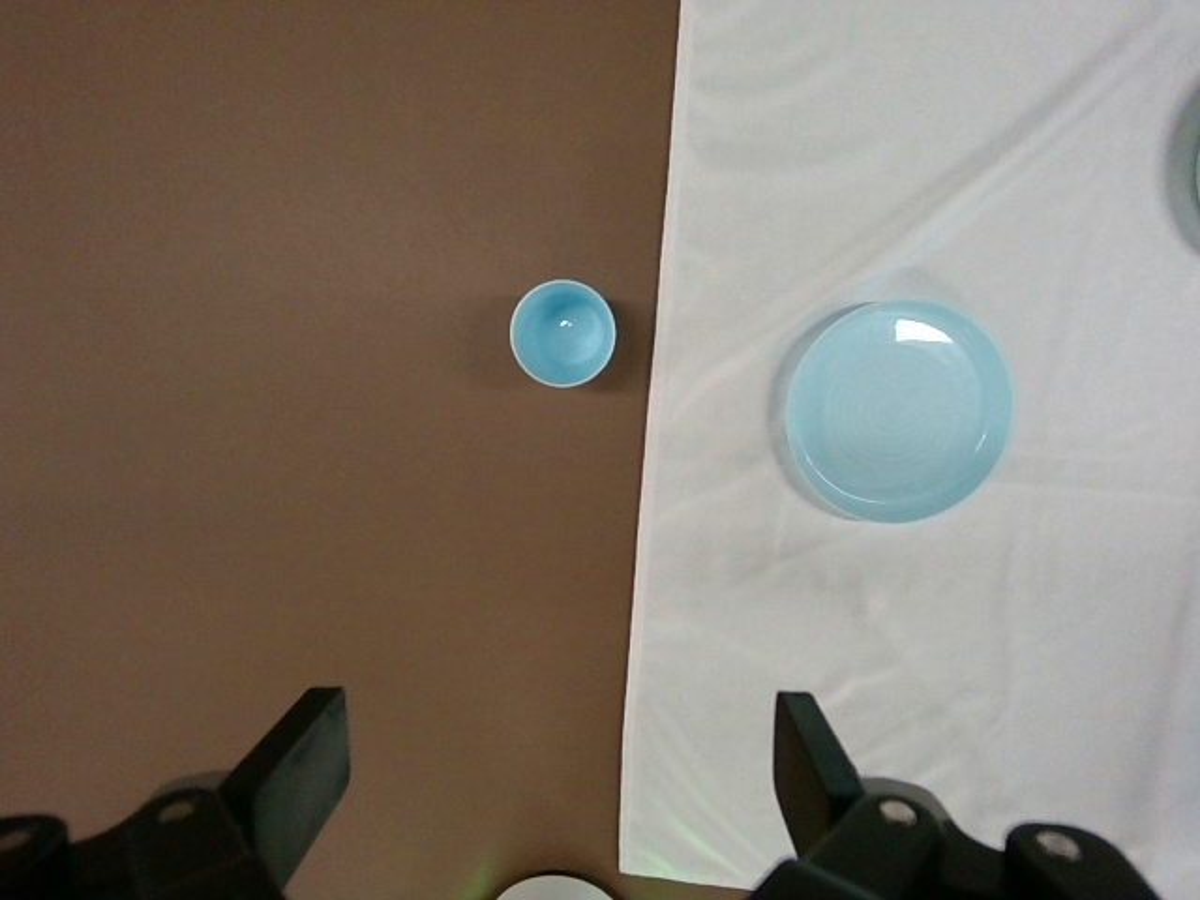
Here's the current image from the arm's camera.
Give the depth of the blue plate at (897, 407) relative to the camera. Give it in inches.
23.9
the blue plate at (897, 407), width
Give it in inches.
7.7
